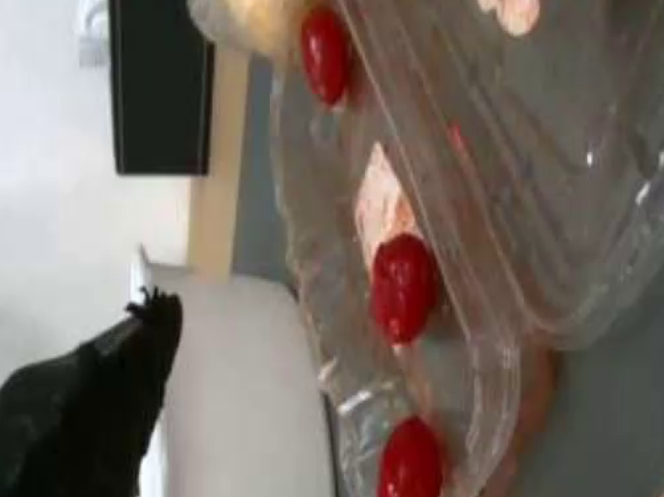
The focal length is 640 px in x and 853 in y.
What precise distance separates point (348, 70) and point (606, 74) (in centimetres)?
14.9

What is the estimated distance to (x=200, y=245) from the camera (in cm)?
80.5

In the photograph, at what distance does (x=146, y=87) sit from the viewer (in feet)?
2.289

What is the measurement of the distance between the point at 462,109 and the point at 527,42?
3.4 cm

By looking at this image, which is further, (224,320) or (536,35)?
(224,320)

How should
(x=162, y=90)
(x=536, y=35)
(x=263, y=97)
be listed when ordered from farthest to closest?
(x=162, y=90), (x=263, y=97), (x=536, y=35)

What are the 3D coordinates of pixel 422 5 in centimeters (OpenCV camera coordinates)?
(3.3, -6.5, 23.4)

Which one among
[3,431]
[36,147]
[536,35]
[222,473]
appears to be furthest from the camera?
[36,147]

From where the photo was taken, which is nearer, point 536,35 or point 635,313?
point 635,313

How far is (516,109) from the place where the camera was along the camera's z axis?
189 mm

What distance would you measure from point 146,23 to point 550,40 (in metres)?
0.555

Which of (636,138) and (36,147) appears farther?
(36,147)

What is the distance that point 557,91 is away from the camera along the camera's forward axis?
17.3 cm

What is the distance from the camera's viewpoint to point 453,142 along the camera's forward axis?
0.715 feet

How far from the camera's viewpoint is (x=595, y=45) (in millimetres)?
159

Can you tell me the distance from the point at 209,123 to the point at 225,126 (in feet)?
0.321

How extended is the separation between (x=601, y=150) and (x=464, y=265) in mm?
60

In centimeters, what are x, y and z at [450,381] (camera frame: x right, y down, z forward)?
(4.2, 3.6, 22.5)

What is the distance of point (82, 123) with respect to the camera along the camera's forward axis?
2.777 ft

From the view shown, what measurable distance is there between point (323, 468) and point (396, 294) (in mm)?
139

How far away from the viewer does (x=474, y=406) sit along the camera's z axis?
20.9cm

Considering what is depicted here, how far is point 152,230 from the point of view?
951mm

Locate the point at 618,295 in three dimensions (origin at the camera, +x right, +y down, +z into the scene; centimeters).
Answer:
(7.2, 0.9, 15.4)
